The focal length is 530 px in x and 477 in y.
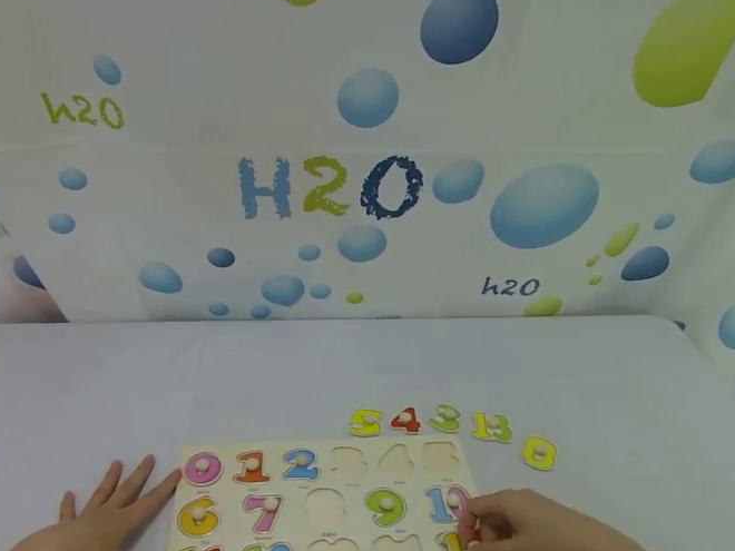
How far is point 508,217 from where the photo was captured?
659 mm

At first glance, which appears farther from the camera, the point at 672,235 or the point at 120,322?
the point at 672,235

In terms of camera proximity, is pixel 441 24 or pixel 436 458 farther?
pixel 436 458

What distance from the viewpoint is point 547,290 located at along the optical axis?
2.570 ft

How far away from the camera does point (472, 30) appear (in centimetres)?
48.9

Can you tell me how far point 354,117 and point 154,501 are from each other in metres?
0.442

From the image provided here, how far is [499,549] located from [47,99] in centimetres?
60.8

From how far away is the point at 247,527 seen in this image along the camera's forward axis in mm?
466

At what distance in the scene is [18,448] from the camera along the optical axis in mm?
515

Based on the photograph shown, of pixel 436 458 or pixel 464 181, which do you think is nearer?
pixel 436 458

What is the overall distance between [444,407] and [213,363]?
0.293m

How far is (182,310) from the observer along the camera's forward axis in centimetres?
70.6

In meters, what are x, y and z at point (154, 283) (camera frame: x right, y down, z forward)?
(-0.276, 0.011, 0.668)

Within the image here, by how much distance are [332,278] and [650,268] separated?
46.2cm

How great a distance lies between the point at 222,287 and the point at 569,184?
0.438 metres

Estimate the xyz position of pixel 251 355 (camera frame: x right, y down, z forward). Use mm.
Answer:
(-151, 115, 671)

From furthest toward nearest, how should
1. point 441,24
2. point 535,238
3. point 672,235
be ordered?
point 672,235
point 535,238
point 441,24

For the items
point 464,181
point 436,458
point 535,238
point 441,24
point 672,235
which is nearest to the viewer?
point 441,24

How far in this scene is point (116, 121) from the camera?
20.25 inches

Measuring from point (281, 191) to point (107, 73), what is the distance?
0.201 meters

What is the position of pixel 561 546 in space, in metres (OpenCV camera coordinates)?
(0.149, 0.233, 0.410)

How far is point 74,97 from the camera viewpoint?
49.9cm

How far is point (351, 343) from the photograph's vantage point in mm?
703
